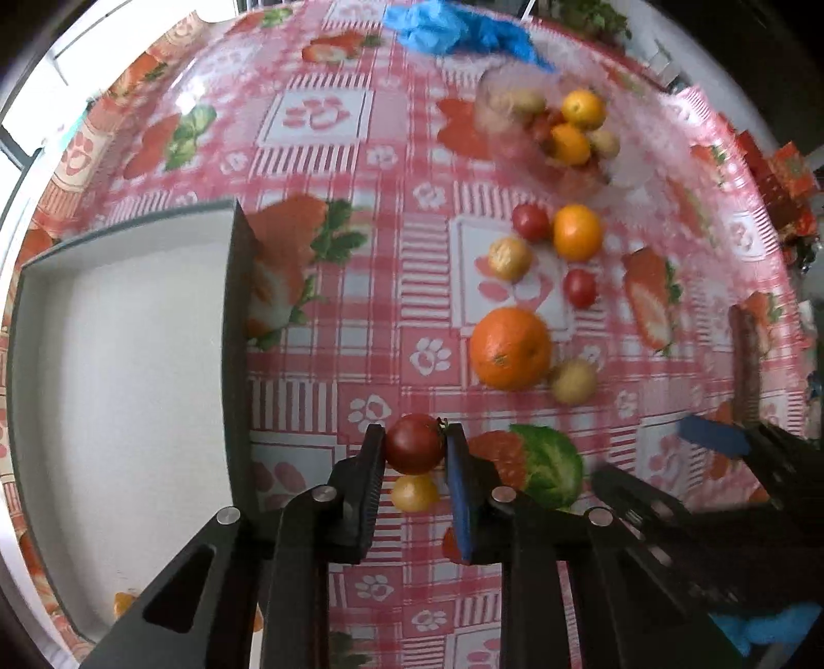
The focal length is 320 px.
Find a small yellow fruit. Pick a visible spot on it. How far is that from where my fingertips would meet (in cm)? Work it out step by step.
Where the fingertips would meet: at (414, 434), depth ≈ 13.1 cm
Small yellow fruit: at (510, 256), depth ≈ 15.5 cm
Forward = object depth - fingertip depth = 15.5 - 13.1 = 2.4 cm
Right of the fingertips ≈ 5.0 cm
Down from the fingertips ≈ -8.4 cm
Straight-line distance = sqrt(forward^2 + right^2 + down^2) = sqrt(2.4^2 + 5.0^2 + (-8.4)^2) = 10.1 cm
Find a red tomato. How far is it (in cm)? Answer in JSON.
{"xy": [579, 282], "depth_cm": 16.3}
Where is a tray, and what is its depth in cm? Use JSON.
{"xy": [170, 435], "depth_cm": 12.7}
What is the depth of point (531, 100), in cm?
16.9
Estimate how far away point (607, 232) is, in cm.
19.4
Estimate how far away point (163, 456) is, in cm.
12.4
